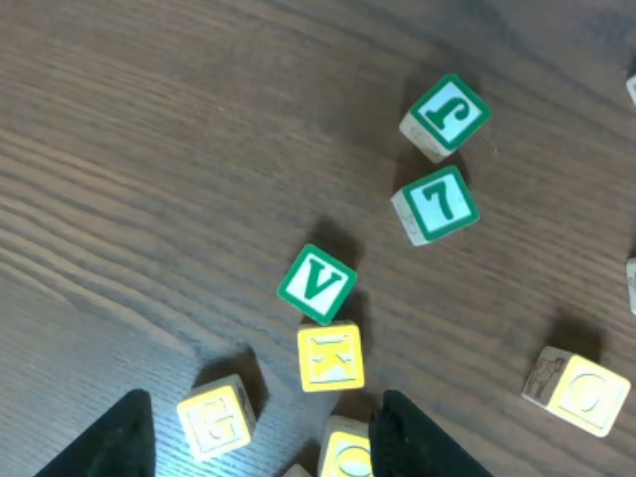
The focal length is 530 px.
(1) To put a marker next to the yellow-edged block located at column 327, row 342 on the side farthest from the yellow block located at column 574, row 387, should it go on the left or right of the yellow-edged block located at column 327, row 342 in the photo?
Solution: left
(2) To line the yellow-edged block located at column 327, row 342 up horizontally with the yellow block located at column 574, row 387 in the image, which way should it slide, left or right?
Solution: right
